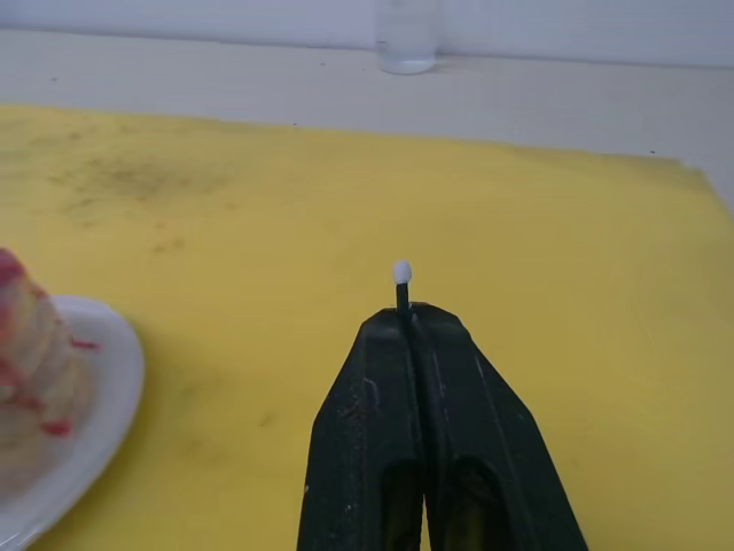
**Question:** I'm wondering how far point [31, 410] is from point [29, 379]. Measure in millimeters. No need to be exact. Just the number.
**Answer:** 11

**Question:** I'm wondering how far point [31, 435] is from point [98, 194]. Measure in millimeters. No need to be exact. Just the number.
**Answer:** 210

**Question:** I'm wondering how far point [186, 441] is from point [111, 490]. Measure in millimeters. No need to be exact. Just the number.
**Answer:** 28

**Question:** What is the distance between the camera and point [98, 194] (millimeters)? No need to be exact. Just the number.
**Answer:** 306

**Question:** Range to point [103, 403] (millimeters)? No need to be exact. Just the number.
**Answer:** 162

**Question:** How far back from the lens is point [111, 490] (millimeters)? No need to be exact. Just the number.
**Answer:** 159

